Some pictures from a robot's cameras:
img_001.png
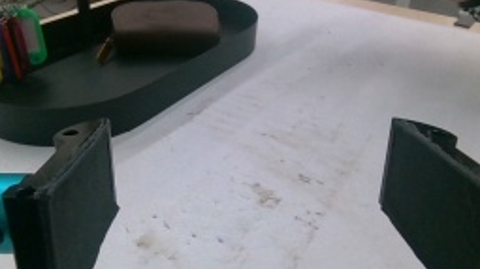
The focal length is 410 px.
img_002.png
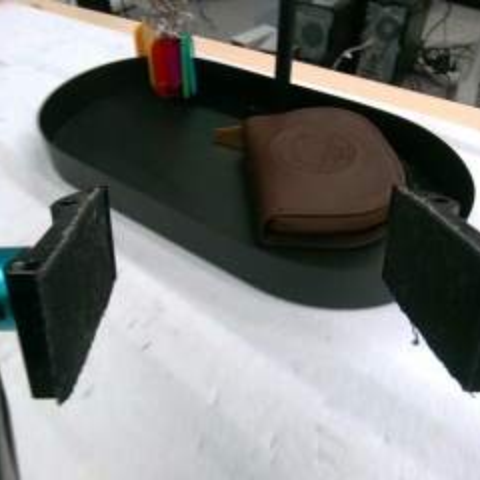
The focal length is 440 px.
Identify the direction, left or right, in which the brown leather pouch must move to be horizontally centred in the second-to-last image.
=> right
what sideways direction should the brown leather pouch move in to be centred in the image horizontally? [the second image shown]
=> left
